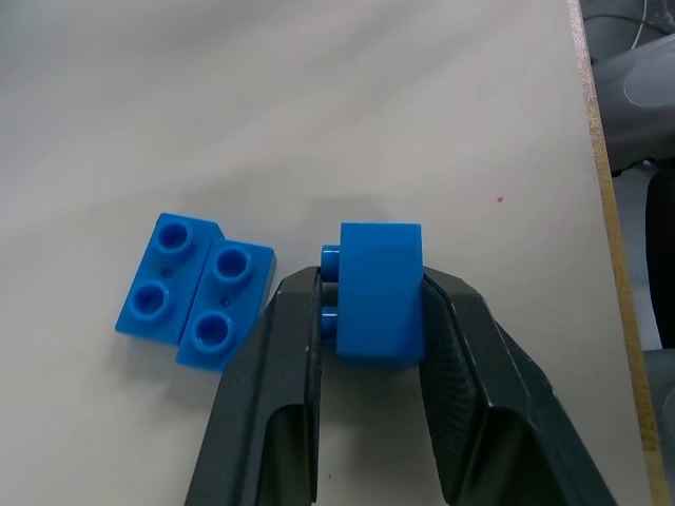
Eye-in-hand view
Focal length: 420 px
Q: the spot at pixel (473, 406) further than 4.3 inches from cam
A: No
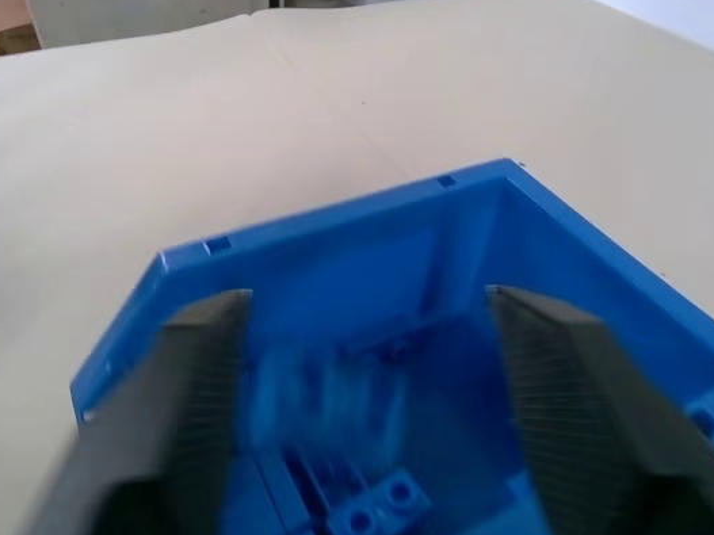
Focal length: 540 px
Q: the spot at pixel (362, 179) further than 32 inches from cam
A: No
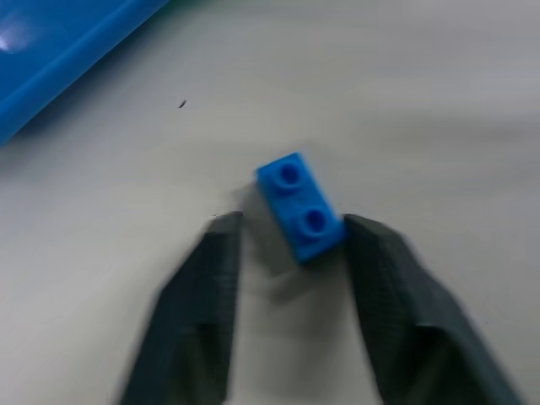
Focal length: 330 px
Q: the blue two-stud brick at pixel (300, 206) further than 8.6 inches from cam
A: No
